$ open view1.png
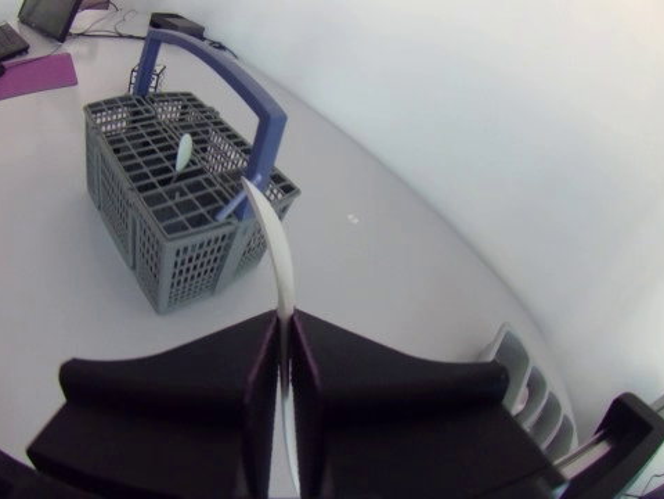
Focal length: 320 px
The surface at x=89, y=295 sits 0.239 m from the camera.
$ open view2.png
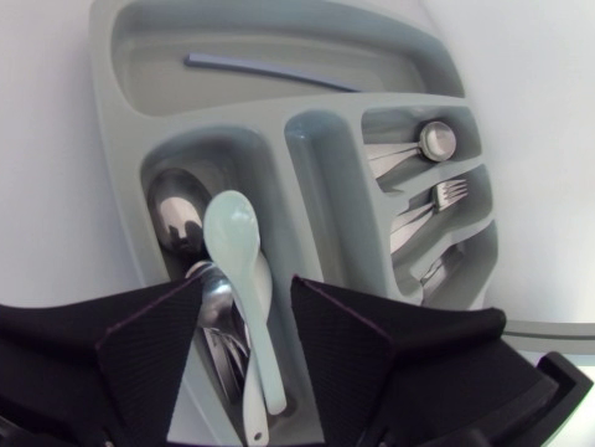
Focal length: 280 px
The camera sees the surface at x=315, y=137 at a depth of 0.156 m.
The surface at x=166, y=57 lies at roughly 0.129 m from the camera.
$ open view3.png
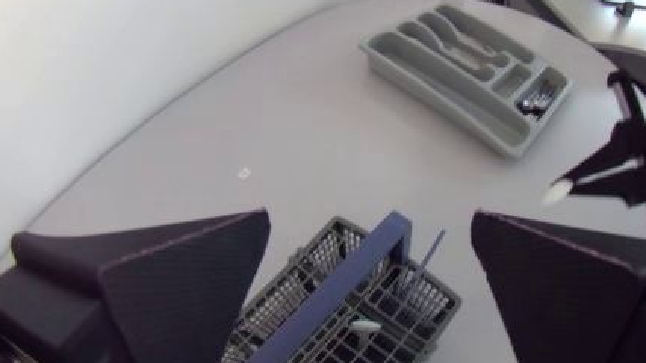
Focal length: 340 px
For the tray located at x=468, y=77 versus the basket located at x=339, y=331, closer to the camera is the basket.
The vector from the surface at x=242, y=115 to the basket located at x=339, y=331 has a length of 0.443 m.
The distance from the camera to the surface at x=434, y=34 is 0.678 m.
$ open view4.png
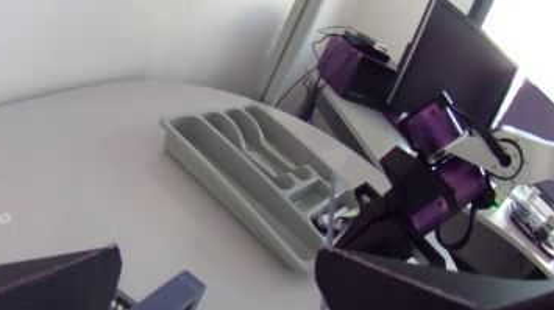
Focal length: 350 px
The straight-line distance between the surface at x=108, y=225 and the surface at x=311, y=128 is 0.677 m.
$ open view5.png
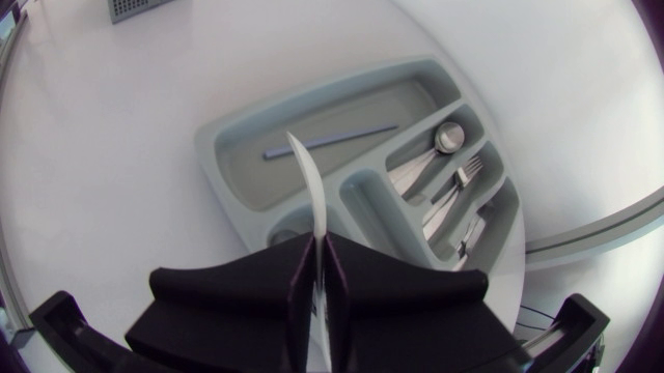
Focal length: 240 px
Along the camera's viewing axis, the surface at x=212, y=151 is 0.161 m out.
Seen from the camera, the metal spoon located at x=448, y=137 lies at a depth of 0.300 m.
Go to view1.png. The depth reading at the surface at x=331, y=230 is 0.485 m.
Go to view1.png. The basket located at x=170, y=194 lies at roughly 0.225 m from the camera.
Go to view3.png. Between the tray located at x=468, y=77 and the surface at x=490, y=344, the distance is 0.435 m.
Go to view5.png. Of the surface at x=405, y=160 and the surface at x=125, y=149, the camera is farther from the surface at x=405, y=160.
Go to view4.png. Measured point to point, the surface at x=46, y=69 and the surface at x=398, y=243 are 0.685 m apart.
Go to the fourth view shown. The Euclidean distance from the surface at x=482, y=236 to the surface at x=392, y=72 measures 1.319 m.
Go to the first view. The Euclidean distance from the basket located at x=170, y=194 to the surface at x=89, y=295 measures 0.142 m.
